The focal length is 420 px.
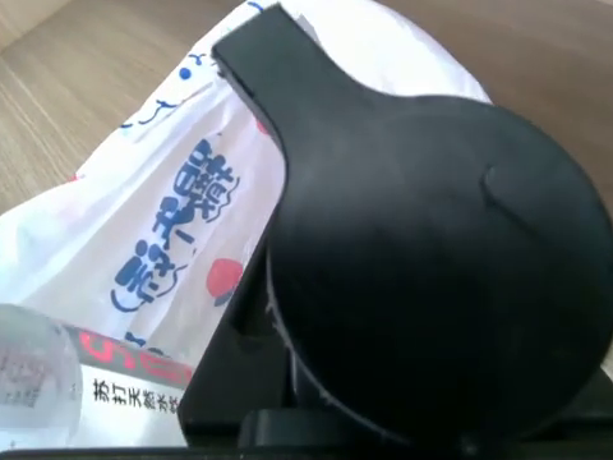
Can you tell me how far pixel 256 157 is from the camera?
240mm

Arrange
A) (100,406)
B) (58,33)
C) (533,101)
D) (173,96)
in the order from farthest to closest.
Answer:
(58,33), (533,101), (173,96), (100,406)

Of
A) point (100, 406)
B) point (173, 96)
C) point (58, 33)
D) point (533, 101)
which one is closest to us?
point (100, 406)

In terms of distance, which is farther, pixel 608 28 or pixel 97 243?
pixel 608 28

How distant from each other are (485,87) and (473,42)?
5.5 centimetres

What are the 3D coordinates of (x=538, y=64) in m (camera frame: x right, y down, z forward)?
(0.172, -0.123, 0.296)

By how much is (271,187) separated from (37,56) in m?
0.390

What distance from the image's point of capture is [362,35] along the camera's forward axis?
20.4 centimetres

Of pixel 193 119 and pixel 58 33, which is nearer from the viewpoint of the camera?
pixel 193 119

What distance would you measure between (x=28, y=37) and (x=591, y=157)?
579mm

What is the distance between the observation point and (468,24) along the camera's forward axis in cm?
33.8

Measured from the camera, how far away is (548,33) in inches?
12.23

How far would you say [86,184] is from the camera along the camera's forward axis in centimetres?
20.5

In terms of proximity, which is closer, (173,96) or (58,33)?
(173,96)

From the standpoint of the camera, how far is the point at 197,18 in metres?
0.437

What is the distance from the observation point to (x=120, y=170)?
0.683ft

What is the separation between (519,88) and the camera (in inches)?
11.36

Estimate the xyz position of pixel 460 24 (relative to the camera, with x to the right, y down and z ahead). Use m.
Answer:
(0.129, -0.172, 0.340)

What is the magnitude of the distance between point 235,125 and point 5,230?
0.117 m

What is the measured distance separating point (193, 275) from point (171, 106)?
91mm

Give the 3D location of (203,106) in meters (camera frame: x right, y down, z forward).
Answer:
(-0.052, -0.062, 0.213)

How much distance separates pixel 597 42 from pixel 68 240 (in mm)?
371

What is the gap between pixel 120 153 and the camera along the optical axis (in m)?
0.208
